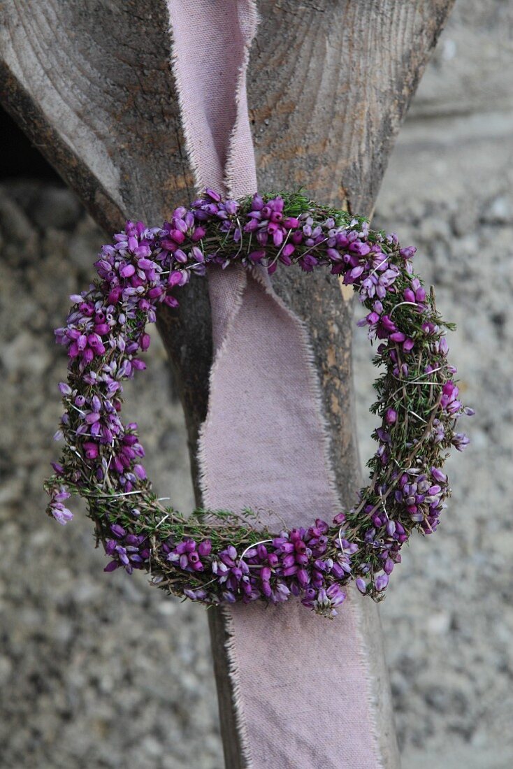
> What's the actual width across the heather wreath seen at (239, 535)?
approx. 15.5 cm
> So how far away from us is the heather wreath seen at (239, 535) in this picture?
approx. 43.3 cm
